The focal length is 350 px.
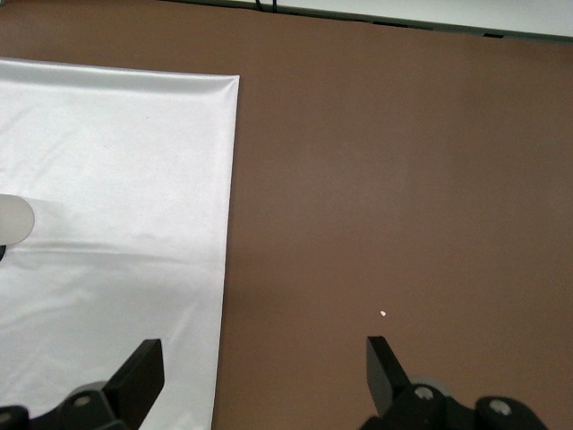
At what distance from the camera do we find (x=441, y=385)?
62.9cm

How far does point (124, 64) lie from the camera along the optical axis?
61.3 cm

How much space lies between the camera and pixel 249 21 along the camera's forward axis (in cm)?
61.7

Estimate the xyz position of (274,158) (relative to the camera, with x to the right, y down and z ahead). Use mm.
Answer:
(-26, -104, 620)

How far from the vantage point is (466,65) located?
0.625 metres

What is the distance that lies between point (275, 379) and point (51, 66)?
27.02 inches

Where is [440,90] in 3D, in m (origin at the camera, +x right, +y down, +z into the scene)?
(0.275, -0.228, 0.625)

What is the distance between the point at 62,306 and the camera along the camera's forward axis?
0.615m

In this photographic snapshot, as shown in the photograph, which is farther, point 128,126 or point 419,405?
point 128,126

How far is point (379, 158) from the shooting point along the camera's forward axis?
624 millimetres

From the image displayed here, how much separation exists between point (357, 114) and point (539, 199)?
36.9cm

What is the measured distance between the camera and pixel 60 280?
61.5 cm

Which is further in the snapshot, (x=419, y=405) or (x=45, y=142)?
(x=45, y=142)

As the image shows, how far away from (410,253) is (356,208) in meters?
0.127

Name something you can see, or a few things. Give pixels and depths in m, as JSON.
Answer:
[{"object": "cloth", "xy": [116, 170], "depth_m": 0.615}]

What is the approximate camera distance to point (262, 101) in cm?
61.9

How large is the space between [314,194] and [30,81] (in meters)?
0.543
